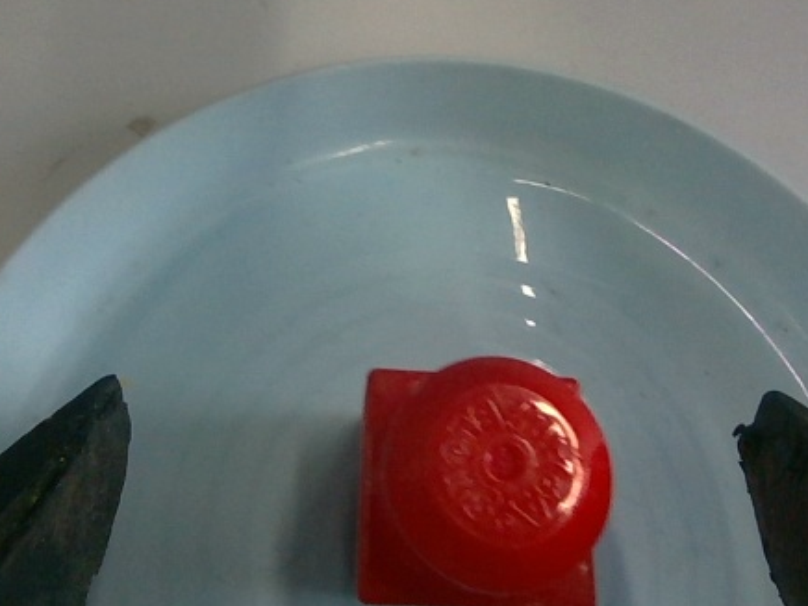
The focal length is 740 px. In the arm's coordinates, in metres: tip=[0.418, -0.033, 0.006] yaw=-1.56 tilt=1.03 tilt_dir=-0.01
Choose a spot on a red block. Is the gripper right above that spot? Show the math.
Red block: at (488, 484)
Going straight down, the gripper lands at: (438, 405)
Offset right in the image ≈ 0.003 m
Offset up in the image ≈ -0.013 m
Image right, in the arm's axes = (cos(yaw), sin(yaw)) = (cos(-1.56), sin(-1.56)) = (0.011, -1.000)
Image up, in the arm's axes = (-sin(yaw), cos(yaw)) = (1.000, 0.011)
Move = offset right * image right + offset up * image up = 0.003 * (0.011, -1.000) + (-0.013) * (1.000, 0.011) = (-0.013, -0.003) m
Goal = tip + move = (0.418, -0.033) + (-0.013, -0.003) = (0.405, -0.036) m
Length of the move = sqrt((-0.013)^2 + (-0.003)^2) = 0.013 m
Lined up (within 0.02 m)? 0.013 < 0.02, so yes
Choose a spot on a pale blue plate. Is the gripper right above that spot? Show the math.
Pale blue plate: at (230, 262)
Going straight down, the gripper lands at: (438, 405)
Offset right in the image ≈ -0.038 m
Offset up in the image ≈ 0.038 m
Image right, in the arm's axes = (cos(yaw), sin(yaw)) = (cos(-1.56), sin(-1.56)) = (0.011, -1.000)
Image up, in the arm's axes = (-sin(yaw), cos(yaw)) = (1.000, 0.011)
Move = offset right * image right + offset up * image up = -0.038 * (0.011, -1.000) + 0.038 * (1.000, 0.011) = (0.038, 0.038) m
Goal = tip + move = (0.418, -0.033) + (0.038, 0.038) = (0.456, 0.005) m
Length of the move = sqrt(0.038^2 + 0.038^2) = 0.054 m
Lined up (within 0.02 m)? 0.054 >= 0.02, so no
